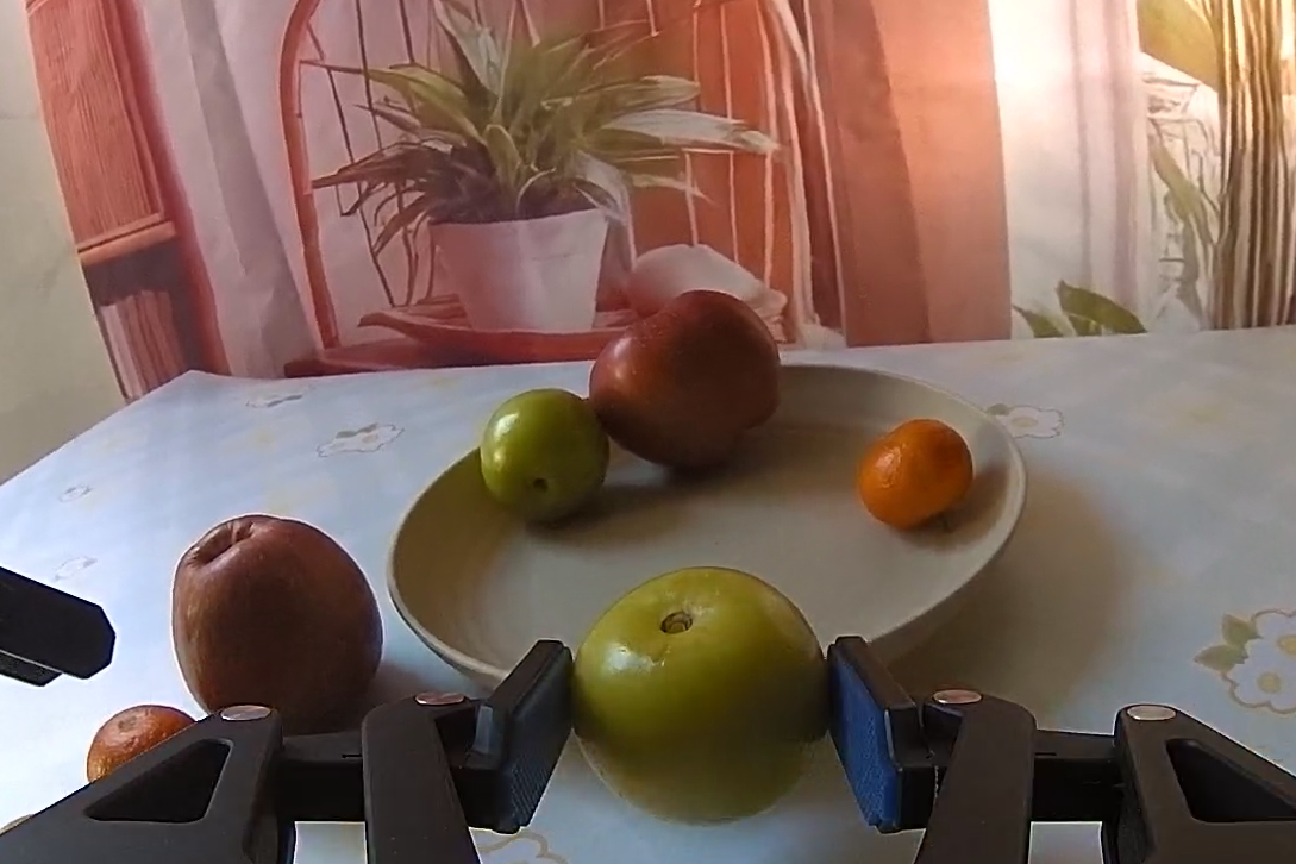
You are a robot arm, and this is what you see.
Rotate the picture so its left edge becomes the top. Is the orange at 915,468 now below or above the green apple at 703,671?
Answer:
below
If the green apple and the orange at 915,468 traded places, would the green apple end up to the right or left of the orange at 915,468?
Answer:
right
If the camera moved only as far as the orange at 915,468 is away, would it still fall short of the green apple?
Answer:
no
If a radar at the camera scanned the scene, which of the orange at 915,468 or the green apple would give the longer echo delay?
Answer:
the orange
